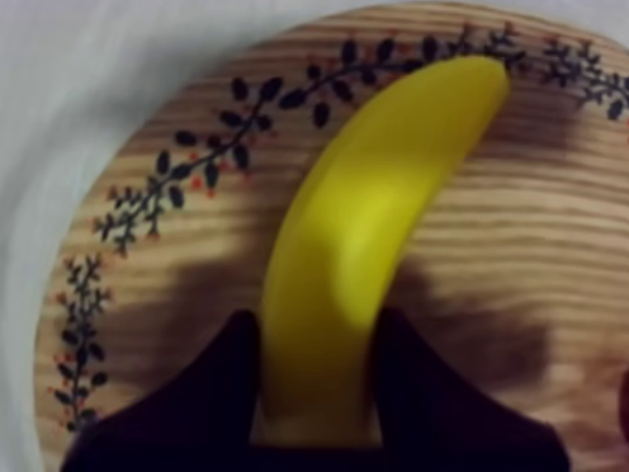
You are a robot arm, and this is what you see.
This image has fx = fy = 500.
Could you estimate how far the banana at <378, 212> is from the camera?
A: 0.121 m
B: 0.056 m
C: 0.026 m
A
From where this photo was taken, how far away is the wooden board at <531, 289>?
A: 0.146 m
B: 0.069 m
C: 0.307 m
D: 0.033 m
A
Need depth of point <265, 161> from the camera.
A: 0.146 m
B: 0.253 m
A
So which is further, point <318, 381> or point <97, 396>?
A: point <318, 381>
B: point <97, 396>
B
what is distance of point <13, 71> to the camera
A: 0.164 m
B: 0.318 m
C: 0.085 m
A
